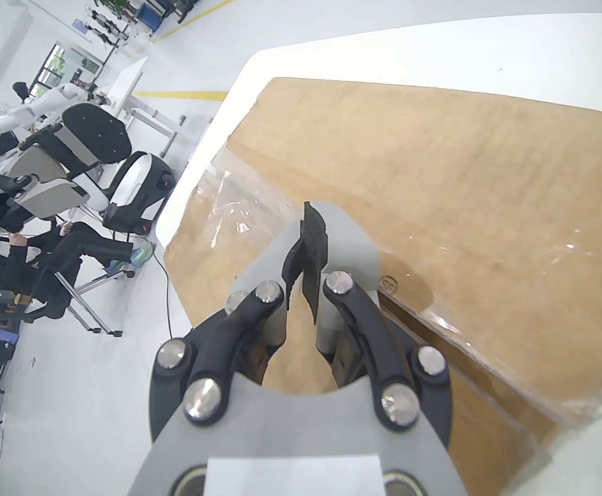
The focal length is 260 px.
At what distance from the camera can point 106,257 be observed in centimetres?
184.8

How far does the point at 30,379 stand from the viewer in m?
3.034

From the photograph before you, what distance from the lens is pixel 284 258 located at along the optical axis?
0.105 meters

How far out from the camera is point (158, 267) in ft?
6.341

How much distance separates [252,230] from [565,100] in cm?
33.2

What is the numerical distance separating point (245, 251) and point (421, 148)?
5.44 inches

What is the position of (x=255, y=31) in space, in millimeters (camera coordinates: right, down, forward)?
(-429, -1959, 2172)

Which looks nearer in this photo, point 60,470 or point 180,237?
point 180,237

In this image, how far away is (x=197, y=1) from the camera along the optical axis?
152.85 inches

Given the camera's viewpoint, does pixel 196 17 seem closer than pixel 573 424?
No

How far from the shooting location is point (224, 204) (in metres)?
0.239

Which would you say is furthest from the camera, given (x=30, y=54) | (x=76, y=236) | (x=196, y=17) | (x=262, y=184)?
(x=30, y=54)

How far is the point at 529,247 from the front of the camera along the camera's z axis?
0.096m

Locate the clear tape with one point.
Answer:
(231, 199)

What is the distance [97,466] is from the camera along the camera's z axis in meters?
1.762

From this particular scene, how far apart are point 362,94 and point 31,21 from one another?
24.990 feet

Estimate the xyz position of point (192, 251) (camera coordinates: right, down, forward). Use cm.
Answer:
(-10.5, 0.3, 25.4)

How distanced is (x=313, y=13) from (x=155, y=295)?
2298mm
